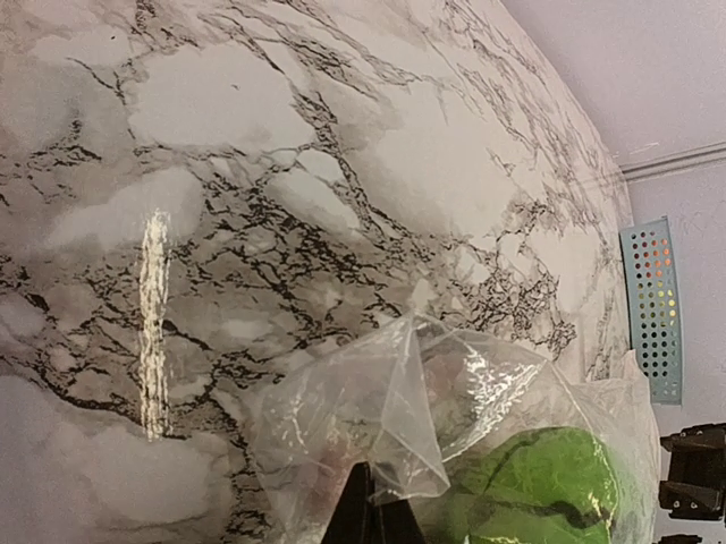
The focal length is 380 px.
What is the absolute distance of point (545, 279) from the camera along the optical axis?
0.783 feet

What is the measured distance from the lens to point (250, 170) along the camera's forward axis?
0.101 meters

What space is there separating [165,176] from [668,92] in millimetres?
673

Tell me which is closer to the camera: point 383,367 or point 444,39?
point 383,367

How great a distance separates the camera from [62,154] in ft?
0.216

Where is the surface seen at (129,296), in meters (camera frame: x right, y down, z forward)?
(-0.055, 0.004, 0.076)

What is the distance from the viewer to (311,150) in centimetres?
11.8

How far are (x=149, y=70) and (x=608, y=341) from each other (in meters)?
0.451

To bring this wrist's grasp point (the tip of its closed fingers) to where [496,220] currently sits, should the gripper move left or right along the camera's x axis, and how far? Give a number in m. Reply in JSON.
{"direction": "right", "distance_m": 0.067}

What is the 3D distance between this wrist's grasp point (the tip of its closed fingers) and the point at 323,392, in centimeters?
2.8

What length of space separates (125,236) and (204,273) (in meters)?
0.022

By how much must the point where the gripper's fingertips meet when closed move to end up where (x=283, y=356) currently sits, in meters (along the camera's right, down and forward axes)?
(-0.025, -0.032, 0.009)

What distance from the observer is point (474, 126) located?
0.651 ft

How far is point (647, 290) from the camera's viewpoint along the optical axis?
0.462 metres

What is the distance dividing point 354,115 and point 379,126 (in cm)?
1.3

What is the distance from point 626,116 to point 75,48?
704 mm

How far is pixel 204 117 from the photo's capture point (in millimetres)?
93

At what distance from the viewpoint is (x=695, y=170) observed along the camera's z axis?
1.988 feet

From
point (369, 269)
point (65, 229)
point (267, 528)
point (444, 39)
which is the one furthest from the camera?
point (444, 39)

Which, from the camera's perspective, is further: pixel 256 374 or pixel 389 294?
pixel 389 294

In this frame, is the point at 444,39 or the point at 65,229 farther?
the point at 444,39

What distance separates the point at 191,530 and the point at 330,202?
10.4 centimetres

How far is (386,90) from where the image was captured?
148 mm

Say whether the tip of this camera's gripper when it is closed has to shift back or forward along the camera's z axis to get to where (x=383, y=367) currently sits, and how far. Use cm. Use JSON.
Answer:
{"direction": "forward", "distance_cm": 1.9}

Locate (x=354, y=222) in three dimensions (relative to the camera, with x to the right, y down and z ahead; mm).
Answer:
(-5, -19, 127)

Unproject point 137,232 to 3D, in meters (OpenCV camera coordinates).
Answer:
(-0.055, -0.011, 0.078)

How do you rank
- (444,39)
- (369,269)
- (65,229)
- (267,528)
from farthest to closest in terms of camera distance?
1. (444,39)
2. (369,269)
3. (267,528)
4. (65,229)
